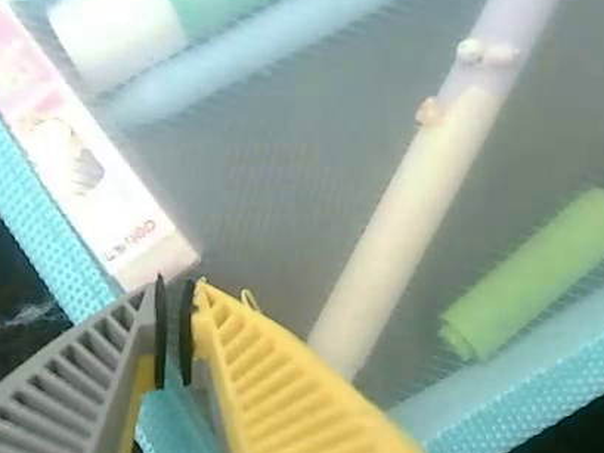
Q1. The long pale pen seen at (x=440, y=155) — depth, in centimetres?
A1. ~16.4 cm

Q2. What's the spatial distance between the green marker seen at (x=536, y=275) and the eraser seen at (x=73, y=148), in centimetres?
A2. ~11.1 cm

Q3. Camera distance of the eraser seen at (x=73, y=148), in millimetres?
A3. ~141 mm

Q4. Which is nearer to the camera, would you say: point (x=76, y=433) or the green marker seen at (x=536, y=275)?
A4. point (x=76, y=433)

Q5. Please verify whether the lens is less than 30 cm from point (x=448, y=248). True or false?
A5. true

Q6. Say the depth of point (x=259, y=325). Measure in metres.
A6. ~0.119 m

